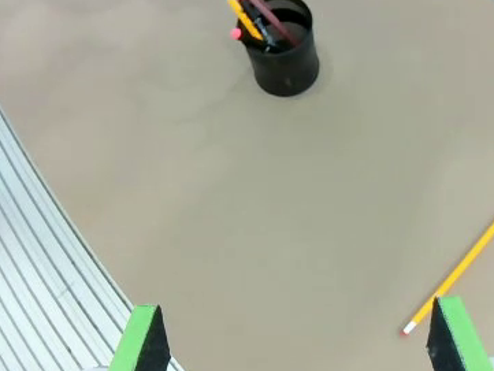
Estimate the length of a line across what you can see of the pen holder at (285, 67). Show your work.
Actual size ~ 6.9 cm
Opposite edges: (247, 51), (312, 39)
Size in pixels = sqrt((312 - 247)**2 + (51 - 39)**2) = 66 px
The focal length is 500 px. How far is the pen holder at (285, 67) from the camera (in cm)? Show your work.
Depth = focal length * actual size / size in pixels = 500 * 6.9 / 66 = 52.3 cm
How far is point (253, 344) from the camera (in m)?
0.51
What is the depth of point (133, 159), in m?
0.60
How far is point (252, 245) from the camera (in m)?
0.55
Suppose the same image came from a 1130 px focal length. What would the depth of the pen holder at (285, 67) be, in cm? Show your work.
Depth = focal length * actual size / size in pixels = 1130 * 6.9 / 66 = 118.1 cm
